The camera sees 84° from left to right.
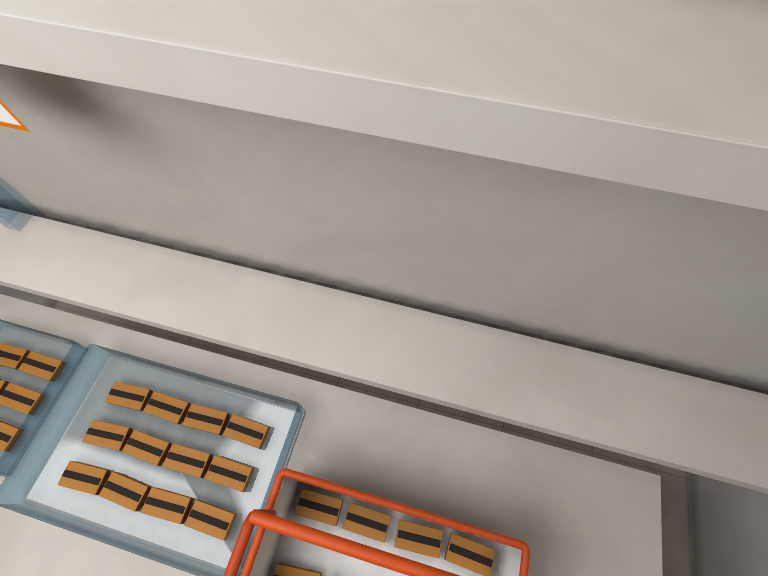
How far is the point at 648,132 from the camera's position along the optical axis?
25.9 cm

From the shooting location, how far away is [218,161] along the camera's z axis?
2.260 feet

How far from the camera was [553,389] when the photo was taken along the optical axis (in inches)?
33.15

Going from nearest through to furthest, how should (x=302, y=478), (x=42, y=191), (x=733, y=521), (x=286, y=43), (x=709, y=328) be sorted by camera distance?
(x=286, y=43) < (x=709, y=328) < (x=302, y=478) < (x=42, y=191) < (x=733, y=521)

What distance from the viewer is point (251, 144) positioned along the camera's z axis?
0.63 metres

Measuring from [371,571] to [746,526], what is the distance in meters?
1.27

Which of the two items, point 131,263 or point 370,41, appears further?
point 131,263

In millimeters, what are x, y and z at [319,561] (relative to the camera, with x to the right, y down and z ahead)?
(-142, 603, 934)

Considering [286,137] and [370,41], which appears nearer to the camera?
[370,41]

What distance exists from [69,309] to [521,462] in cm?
211.7

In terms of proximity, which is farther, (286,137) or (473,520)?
(473,520)

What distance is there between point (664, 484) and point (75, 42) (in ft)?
6.93

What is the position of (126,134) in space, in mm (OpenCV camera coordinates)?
(-421, -251, 692)

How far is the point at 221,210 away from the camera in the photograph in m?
0.82

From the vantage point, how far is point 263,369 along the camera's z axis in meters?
1.14

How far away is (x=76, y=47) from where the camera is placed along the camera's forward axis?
12.79 inches

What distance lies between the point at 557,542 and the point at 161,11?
114.9 cm

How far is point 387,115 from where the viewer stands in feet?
0.99

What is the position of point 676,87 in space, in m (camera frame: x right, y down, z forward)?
(0.187, -0.128, 0.271)

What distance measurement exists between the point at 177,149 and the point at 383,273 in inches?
16.84

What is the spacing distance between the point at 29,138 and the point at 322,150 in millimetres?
603

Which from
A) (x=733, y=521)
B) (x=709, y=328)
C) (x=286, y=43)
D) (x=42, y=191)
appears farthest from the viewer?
(x=733, y=521)

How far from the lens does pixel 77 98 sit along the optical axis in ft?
2.12
